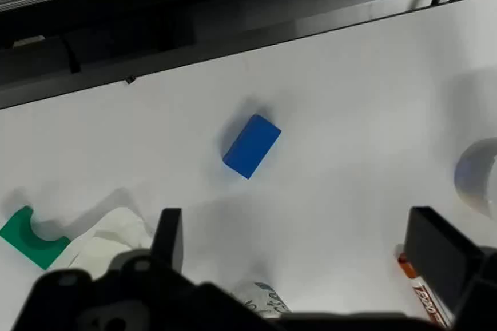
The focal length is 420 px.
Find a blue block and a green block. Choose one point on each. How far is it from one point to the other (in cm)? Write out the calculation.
Blue block: pixel (253, 146), depth ~ 43.0 cm
Green block: pixel (32, 240), depth ~ 43.5 cm
Gap in the image plane ~ 24.8 cm
Depth gap = 43.5 - 43.0 = 0.5 cm
Straight-line distance = sqrt(gap in the image plane**2 + depth gap**2) = sqrt(24.8**2 + 0.5**2) = 24.8 cm
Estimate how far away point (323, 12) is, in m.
0.531
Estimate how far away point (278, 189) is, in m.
0.460
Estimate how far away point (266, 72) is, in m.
0.444
